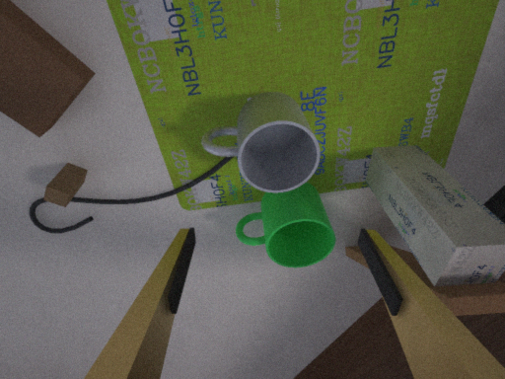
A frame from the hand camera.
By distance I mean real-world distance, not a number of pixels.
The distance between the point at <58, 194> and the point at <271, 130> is 0.249 m.
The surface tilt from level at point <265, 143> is 0°.
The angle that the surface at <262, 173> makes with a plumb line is 0°.
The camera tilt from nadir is 36°.
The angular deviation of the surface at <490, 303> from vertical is 52°.
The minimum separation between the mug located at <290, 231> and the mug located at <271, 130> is 0.044 m.
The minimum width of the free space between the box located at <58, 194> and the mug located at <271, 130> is 0.162 m.
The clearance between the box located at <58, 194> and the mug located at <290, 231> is 0.196 m.
